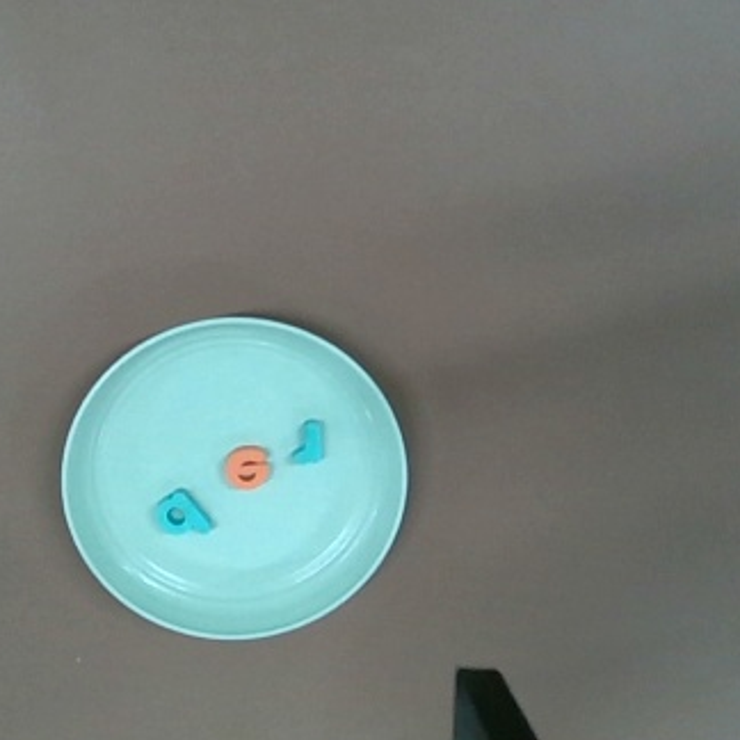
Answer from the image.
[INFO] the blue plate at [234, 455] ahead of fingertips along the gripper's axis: 35.7cm.
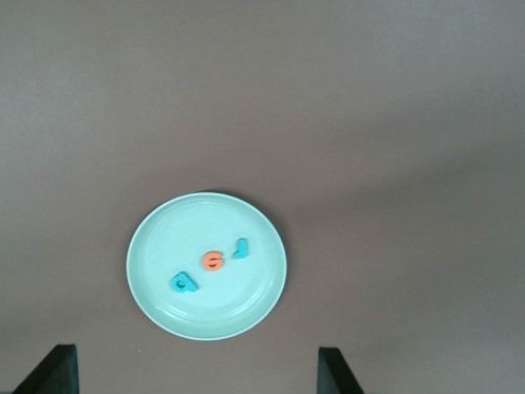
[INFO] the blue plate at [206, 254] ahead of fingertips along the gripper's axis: 35.8cm.
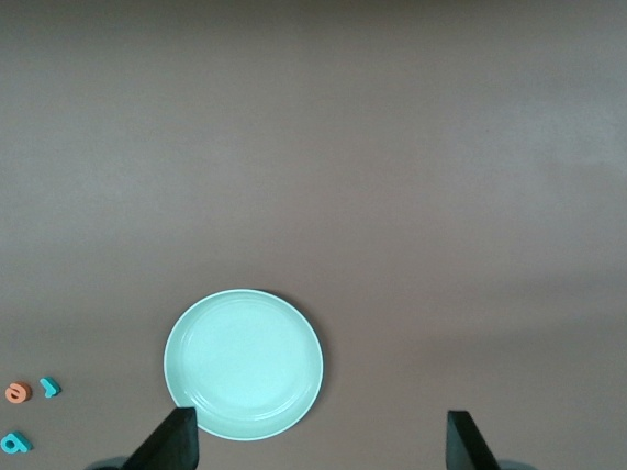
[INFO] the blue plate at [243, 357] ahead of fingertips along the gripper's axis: 38.1cm.
